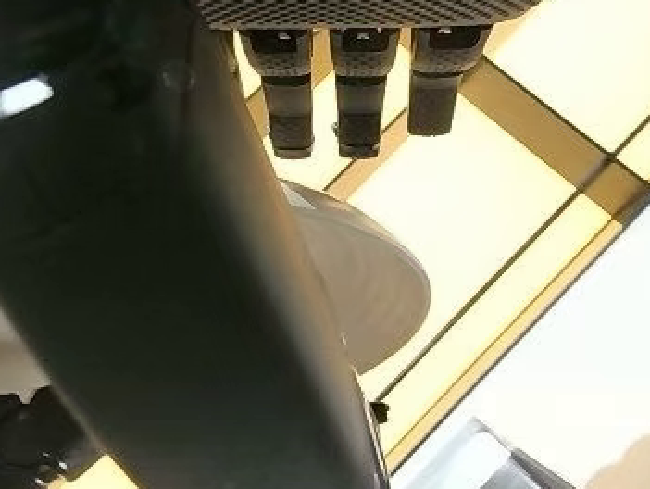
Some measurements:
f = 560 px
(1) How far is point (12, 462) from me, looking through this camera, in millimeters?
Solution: 160mm
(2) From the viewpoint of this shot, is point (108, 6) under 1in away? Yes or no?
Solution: no
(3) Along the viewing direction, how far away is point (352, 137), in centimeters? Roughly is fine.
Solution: 16cm
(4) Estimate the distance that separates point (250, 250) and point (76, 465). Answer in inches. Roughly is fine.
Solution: 6in
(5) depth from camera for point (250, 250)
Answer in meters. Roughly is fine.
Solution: 0.06m
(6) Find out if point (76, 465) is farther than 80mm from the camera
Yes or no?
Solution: yes
